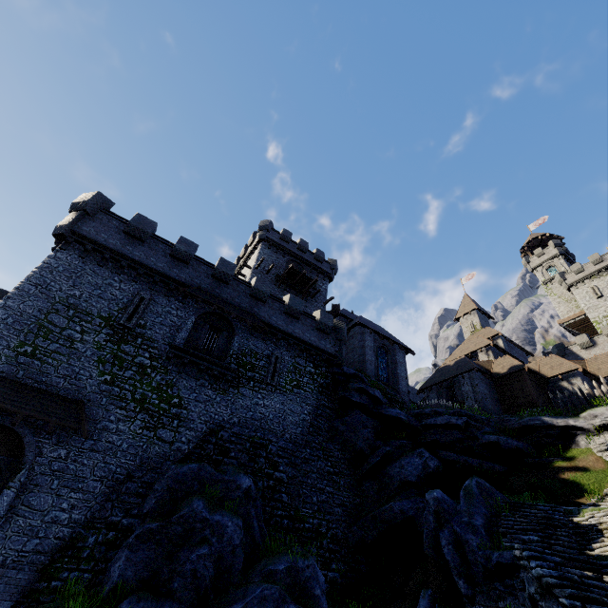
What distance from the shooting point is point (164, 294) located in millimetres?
19281

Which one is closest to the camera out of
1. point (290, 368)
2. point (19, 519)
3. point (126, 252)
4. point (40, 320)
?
point (19, 519)

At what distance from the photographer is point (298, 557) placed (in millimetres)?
12047

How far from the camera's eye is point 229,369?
60.6 ft

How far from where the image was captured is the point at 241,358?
1991cm

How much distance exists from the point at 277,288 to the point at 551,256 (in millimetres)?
56238

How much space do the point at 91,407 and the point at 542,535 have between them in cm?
1928

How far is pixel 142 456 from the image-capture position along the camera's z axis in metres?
14.3

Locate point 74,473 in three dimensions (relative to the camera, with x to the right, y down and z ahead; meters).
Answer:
(-9.62, 7.11, 12.75)

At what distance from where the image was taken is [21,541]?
11.1 m

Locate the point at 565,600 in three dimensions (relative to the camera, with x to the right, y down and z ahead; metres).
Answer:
(6.21, 7.05, 7.21)

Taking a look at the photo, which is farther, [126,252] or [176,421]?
[126,252]

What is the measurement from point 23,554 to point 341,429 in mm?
15947

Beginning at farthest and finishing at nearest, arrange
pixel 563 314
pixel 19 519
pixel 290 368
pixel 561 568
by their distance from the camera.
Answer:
pixel 563 314, pixel 290 368, pixel 19 519, pixel 561 568

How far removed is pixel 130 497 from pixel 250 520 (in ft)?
17.1

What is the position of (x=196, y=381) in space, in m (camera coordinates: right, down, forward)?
(-6.21, 4.46, 17.52)

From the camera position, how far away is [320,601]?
11711mm

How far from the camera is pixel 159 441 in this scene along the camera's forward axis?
49.2ft

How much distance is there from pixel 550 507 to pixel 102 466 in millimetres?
19484

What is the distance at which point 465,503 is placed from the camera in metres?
14.0

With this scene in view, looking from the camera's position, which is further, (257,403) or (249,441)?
(257,403)

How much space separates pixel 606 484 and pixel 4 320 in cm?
3100

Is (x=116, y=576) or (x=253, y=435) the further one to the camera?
(x=253, y=435)
